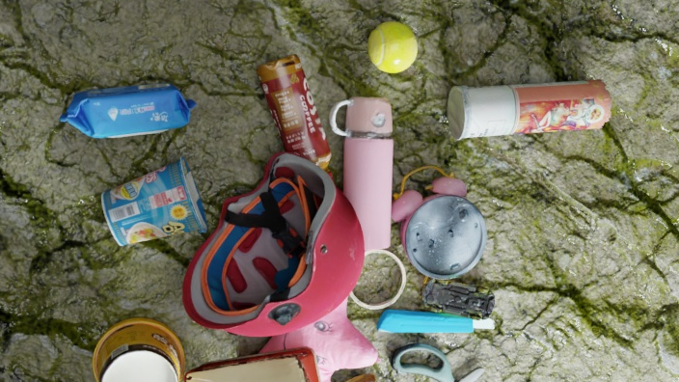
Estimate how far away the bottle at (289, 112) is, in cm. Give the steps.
Opposite edges: (286, 56), (324, 169)
Actual span across the view ~ 15.4 cm
Span in pixels = sqrt((324 - 286)**2 + (169 - 56)**2) = 119 px
Focal length ~ 890 px
Depth = focal length * actual span / span in pixels = 890 * 15.4 / 119 = 115.2 cm
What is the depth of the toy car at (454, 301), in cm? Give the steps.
Opposite edges: (422, 291), (494, 306)
Actual span across the view ~ 10.5 cm
Span in pixels = sqrt((494 - 422)**2 + (306 - 291)**2) = 74 px
Depth = focal length * actual span / span in pixels = 890 * 10.5 / 74 = 126.3 cm
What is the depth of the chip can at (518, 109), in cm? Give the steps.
Opposite edges: (447, 113), (611, 106)
Actual span across the view ~ 22.4 cm
Span in pixels = sqrt((611 - 447)**2 + (113 - 106)**2) = 164 px
Depth = focal length * actual span / span in pixels = 890 * 22.4 / 164 = 121.6 cm
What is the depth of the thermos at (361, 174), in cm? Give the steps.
Opposite edges: (362, 97), (367, 252)
Actual span across the view ~ 20.5 cm
Span in pixels = sqrt((367 - 362)**2 + (252 - 97)**2) = 155 px
Depth = focal length * actual span / span in pixels = 890 * 20.5 / 155 = 117.7 cm
